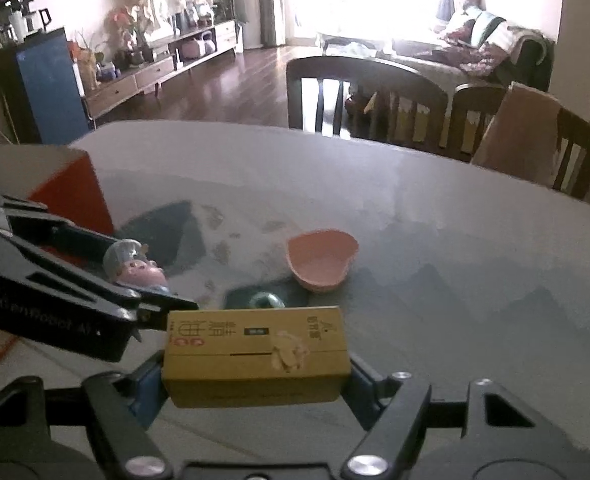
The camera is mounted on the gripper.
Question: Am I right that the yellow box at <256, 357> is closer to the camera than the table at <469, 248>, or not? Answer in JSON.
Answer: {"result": true}

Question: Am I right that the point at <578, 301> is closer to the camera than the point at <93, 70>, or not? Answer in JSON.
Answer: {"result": true}

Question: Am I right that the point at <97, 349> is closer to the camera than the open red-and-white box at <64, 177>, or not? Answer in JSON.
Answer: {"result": true}

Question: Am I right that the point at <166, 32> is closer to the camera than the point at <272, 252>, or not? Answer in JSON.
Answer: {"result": false}

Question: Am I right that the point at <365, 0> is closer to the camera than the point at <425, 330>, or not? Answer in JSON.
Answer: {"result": false}

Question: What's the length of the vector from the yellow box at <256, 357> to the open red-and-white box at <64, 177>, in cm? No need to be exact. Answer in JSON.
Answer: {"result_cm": 30}

